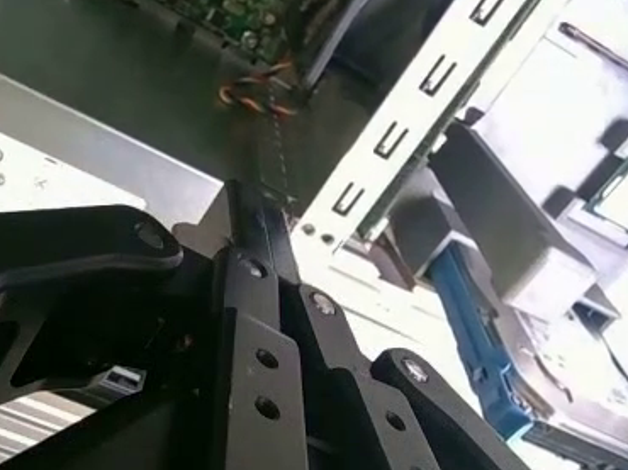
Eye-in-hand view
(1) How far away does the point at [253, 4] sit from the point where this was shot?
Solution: 32.8 centimetres
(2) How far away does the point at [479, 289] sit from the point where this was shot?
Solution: 35.6 centimetres
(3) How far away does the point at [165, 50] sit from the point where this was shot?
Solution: 29.6 centimetres
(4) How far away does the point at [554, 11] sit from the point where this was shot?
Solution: 28.2 centimetres
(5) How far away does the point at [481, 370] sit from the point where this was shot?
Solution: 31.3 centimetres
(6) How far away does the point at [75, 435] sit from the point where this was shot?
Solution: 7.2 centimetres
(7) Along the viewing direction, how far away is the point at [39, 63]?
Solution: 21.2 centimetres
